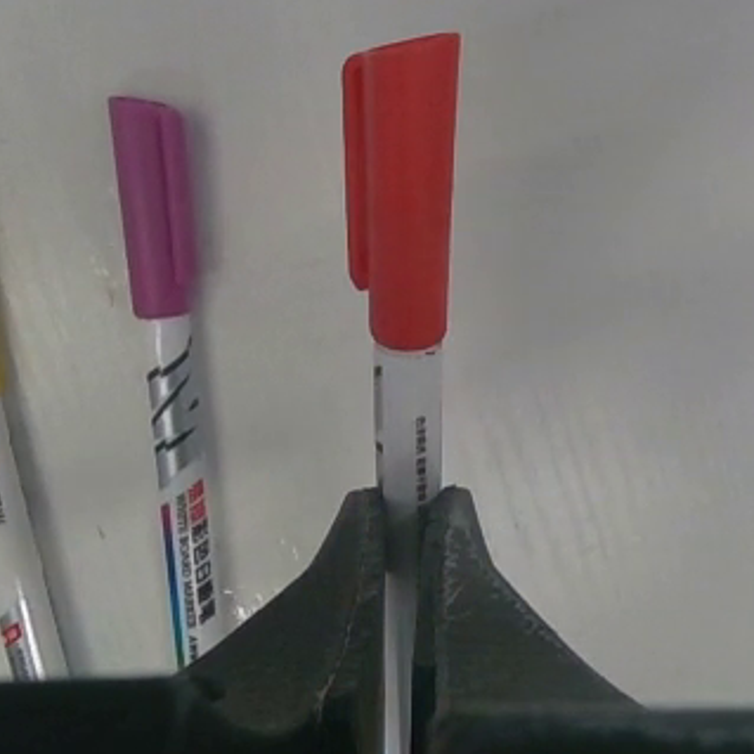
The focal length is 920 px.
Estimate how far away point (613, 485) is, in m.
0.210
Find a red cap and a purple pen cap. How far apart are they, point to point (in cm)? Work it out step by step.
Red cap: pixel (398, 86), depth ≈ 10.5 cm
Purple pen cap: pixel (147, 126), depth ≈ 16.8 cm
Difference across the image ≈ 5.2 cm
Depth difference = 16.8 − 10.5 = 6.3 cm
Straight-line distance = √(difference across the image² + depth difference²) = √(5.2² + 6.3²) = 8.2 cm
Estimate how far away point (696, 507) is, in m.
0.215
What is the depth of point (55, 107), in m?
0.172
